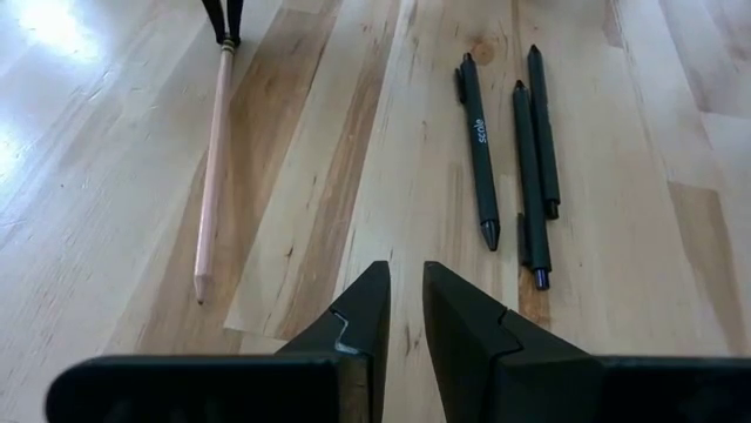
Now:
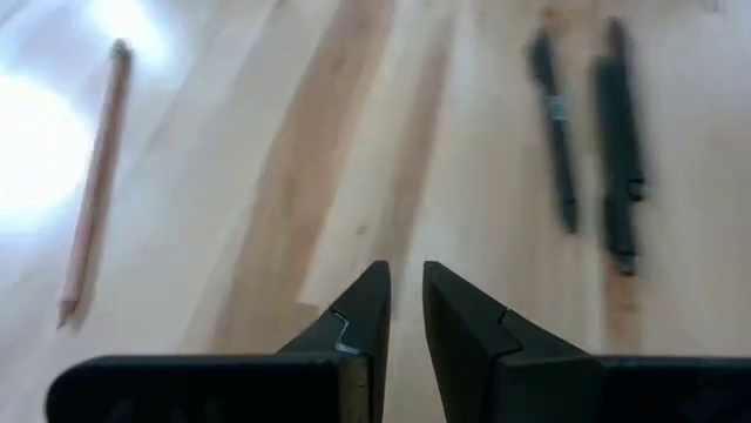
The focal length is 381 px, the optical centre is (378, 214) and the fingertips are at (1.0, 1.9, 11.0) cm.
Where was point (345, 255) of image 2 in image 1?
[274, 277]
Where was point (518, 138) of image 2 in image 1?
[444, 159]
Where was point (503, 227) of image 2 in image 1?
[430, 245]
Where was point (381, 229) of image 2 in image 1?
[310, 251]
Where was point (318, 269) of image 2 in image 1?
[245, 292]
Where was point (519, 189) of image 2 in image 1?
[444, 209]
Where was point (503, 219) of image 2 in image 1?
[430, 237]
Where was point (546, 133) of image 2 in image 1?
[470, 155]
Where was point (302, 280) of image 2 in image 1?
[229, 303]
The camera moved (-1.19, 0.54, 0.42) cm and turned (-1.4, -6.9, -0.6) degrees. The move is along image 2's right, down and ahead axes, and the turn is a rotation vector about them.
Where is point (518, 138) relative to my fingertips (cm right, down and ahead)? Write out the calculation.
In image 1: (444, 159)
Lens distortion: small
Corrected for the turn = (444, 159) rotated by (1.4, 6.9, 0.6) degrees = (494, 149)
Parallax in x = 494 - 518 = -24 px
Pixels from centre = 494 - 378 = 116 px
Depth = (focal length · move right - pixels from centre · move ahead) / parallax = (381 · (-1.19) - 116 · 0.42) / (-24) = (-453.39 - 48.72) / (-24) = -502.11 / (-24) = 20.9 cm
Right of the camera = (x - centre x) · depth / focal length = (518 - 378) · 20.9 / 381 = 7.7 cm
Down from the camera = (y - centre y) · depth / focal length = (138 - 214) · 20.9 / 381 = -4.2 cm
Offset = (right, down, depth) - fingertips = (7.7, -4.2, 20.9) - (1.0, 1.9, 11.0) = (6.7, -6.1, 9.9) cm
Would the fingertips close on that exact spot? no
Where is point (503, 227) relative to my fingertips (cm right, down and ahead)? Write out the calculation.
In image 1: (430, 245)
Lens distortion: small
Corrected for the turn = (430, 245) rotated by (1.4, 6.9, 0.6) degrees = (477, 237)
Parallax in x = 477 - 503 = -26 px
Pixels from centre = 477 - 378 = 99 px
Depth = (focal length · move right - pixels from centre · move ahead) / parallax = (381 · (-1.19) - 99 · 0.42) / (-26) = (-453.39 - 41.58) / (-26) = -494.97 / (-26) = 19.0 cm
Right of the camera = (x - centre x) · depth / focal length = (503 - 378) · 19.0 / 381 = 6.2 cm
Down from the camera = (y - centre y) · depth / focal length = (227 - 214) · 19.0 / 381 = 0.6 cm
Offset = (right, down, depth) - fingertips = (6.2, 0.6, 19.0) - (1.0, 1.9, 11.0) = (5.2, -1.3, 8.0) cm
Would the fingertips close on that exact spot? no
